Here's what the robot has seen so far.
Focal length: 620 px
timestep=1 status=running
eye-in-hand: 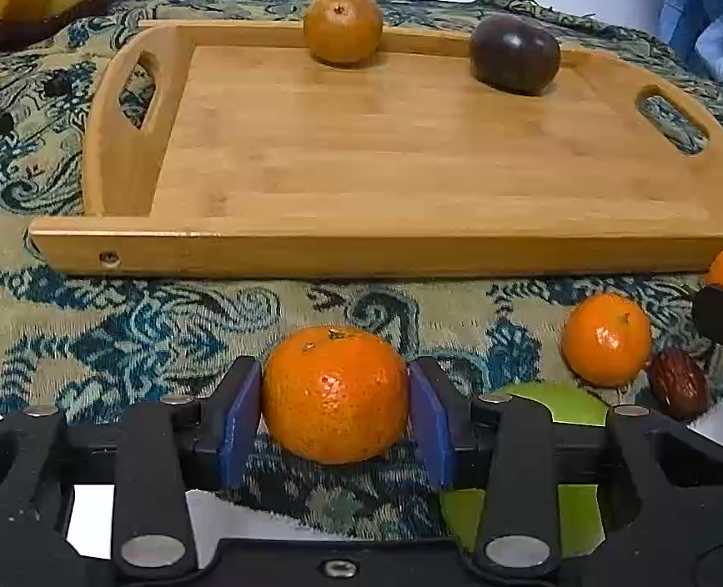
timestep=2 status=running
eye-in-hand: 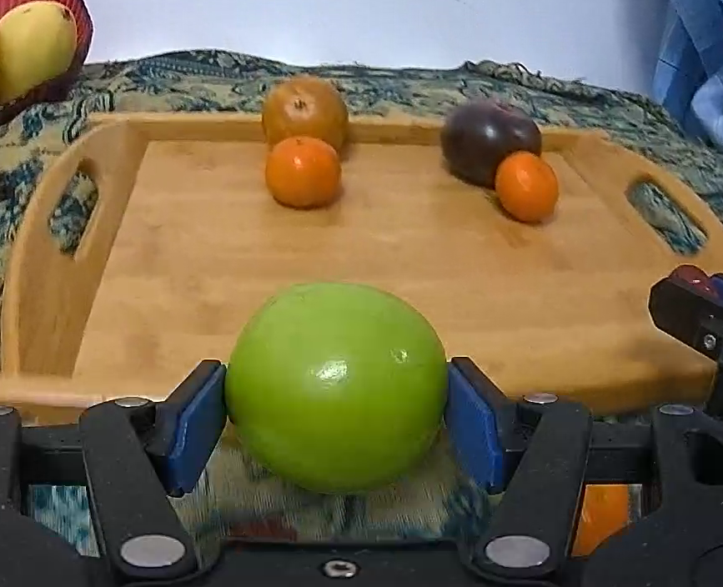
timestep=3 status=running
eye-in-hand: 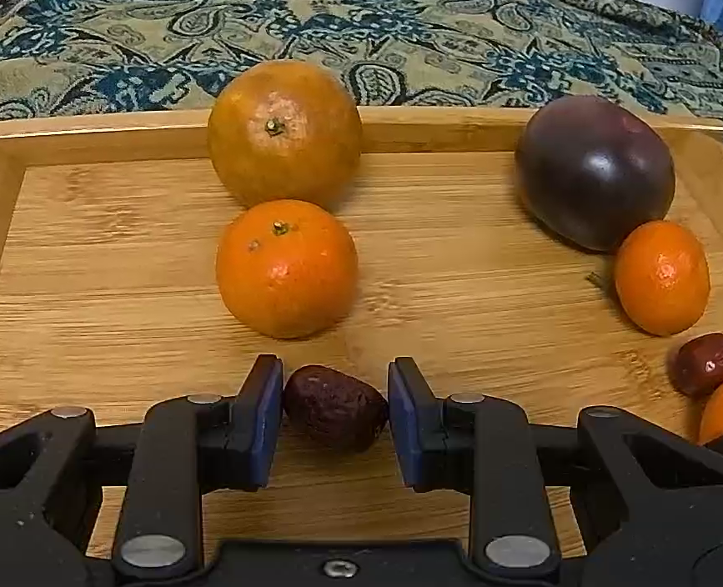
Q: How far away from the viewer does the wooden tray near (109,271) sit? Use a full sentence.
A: The range from the camera to the wooden tray near (109,271) is 0.198m.
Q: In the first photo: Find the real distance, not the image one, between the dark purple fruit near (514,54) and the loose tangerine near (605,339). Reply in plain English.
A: Straight-line distance, the dark purple fruit near (514,54) to the loose tangerine near (605,339): 0.240m.
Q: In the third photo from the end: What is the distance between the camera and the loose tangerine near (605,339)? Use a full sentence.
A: The loose tangerine near (605,339) appears at a camera distance of 0.224m.
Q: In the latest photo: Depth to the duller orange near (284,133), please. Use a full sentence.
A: Measured from the camera, the duller orange near (284,133) is 0.192m away.
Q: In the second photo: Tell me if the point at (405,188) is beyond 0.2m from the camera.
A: Yes.
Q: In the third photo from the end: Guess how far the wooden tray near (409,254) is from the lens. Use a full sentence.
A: From where the picture was taken, the wooden tray near (409,254) is about 0.250m away.
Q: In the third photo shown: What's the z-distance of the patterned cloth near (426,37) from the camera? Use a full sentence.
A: The photo places the patterned cloth near (426,37) at a depth of 0.363m.
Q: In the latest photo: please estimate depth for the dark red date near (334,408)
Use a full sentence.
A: The range from the camera to the dark red date near (334,408) is 0.160m.
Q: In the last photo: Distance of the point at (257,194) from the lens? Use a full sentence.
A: Looking through the camera, the point at (257,194) is about 0.203m away.
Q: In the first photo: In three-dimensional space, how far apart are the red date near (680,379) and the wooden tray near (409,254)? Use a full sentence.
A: The distance separating the red date near (680,379) and the wooden tray near (409,254) is roughly 0.122m.
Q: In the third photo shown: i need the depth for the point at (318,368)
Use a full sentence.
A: The photo places the point at (318,368) at a depth of 0.169m.
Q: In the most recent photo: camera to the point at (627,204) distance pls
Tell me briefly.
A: The scene depth at the point at (627,204) is 0.209m.
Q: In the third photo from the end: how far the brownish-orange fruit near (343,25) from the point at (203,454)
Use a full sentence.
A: Measured in 3D, the distance from the brownish-orange fruit near (343,25) to the point at (203,454) is 0.343m.
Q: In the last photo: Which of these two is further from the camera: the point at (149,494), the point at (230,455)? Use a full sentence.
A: Between the point at (149,494) and the point at (230,455), the greater distance from the camera belongs to the point at (230,455).
